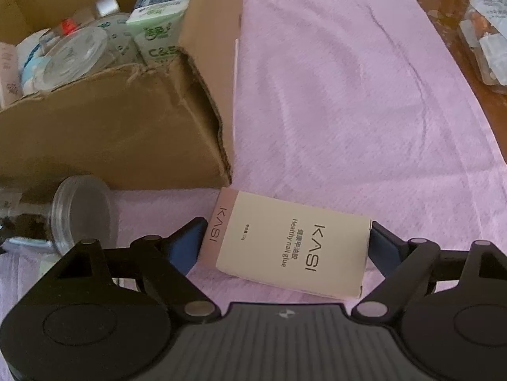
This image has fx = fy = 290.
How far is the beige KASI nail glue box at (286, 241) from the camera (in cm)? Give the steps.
True span ≈ 3.9 cm
Edge pixels: (277, 287), (294, 202)
Span in pixels = sqrt((294 - 277)^2 + (287 - 202)^2) = 87 px
Depth = focal length * true span / span in pixels = 290 * 3.9 / 87 = 13.0 cm
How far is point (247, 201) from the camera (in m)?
0.134
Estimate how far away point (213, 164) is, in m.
0.142
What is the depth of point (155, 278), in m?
0.067
